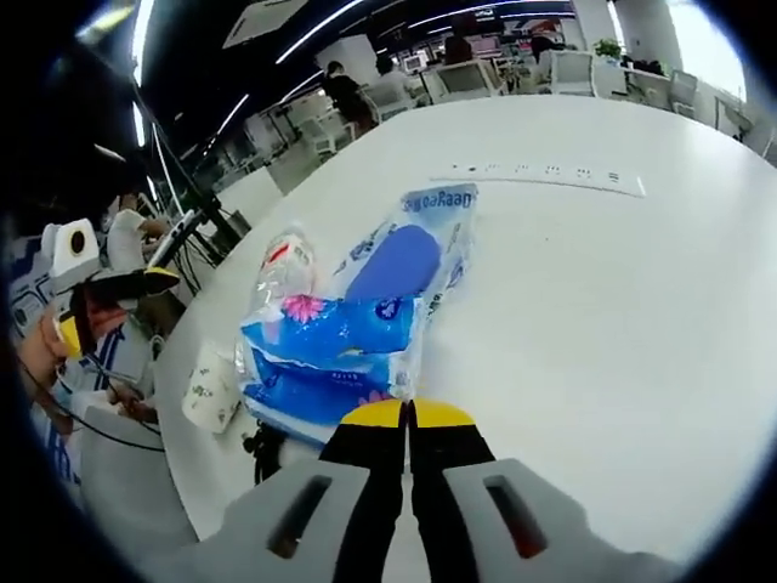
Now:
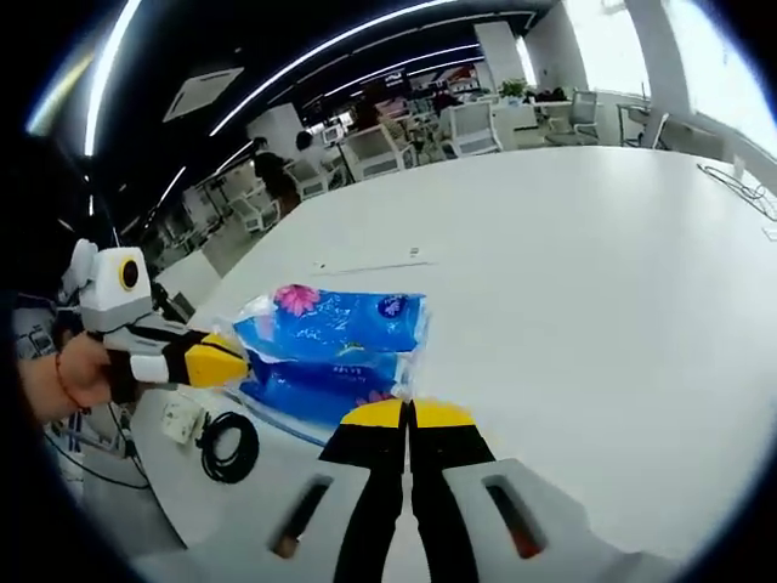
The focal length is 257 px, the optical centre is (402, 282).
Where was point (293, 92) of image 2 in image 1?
[367, 23]
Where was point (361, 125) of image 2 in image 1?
[449, 58]
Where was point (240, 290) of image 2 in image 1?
[326, 197]
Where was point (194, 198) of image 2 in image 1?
[258, 125]
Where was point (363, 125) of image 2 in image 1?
[452, 59]
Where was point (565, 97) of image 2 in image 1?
[661, 72]
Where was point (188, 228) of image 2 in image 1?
[250, 153]
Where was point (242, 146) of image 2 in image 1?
[310, 75]
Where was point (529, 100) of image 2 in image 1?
[628, 64]
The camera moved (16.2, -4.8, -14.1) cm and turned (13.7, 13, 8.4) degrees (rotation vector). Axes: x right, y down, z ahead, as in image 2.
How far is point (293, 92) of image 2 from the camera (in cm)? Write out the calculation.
Same point in image 1: (367, 23)
Lens distortion: too large to triangulate
Depth ≈ 374.6 cm
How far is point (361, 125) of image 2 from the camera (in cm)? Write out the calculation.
Same point in image 1: (449, 58)
Lens distortion: too large to triangulate
Depth ≈ 196.2 cm
